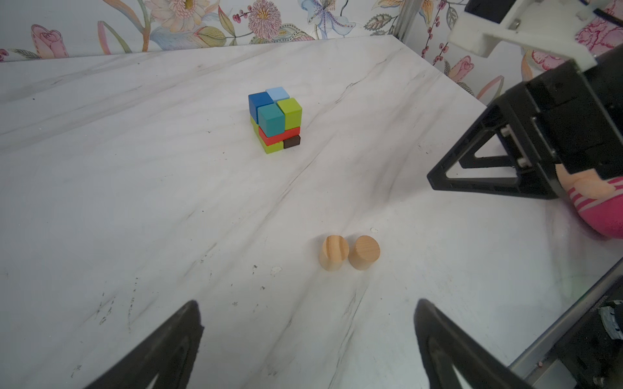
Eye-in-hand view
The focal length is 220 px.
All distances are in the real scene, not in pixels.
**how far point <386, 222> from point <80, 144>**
About 46 cm.

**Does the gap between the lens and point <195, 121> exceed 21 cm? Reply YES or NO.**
YES.

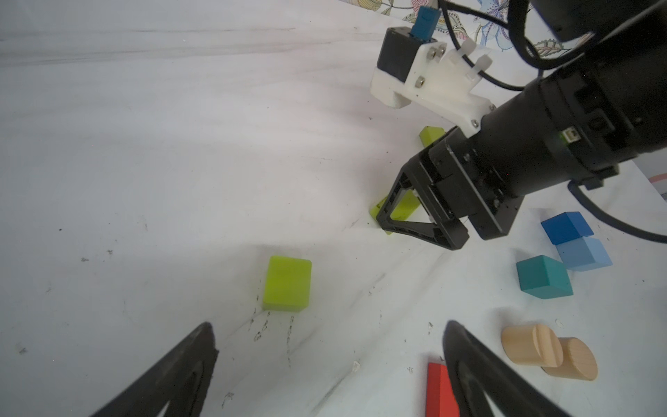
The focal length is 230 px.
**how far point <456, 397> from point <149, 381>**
About 10 cm.

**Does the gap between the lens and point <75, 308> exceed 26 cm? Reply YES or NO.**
NO.

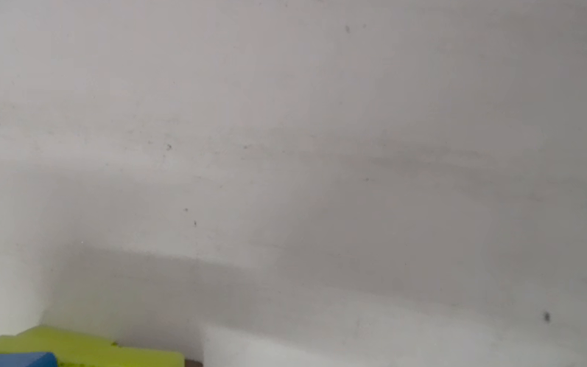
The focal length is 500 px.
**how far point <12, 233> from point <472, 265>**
About 14 cm.

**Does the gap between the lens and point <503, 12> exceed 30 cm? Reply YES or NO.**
NO.

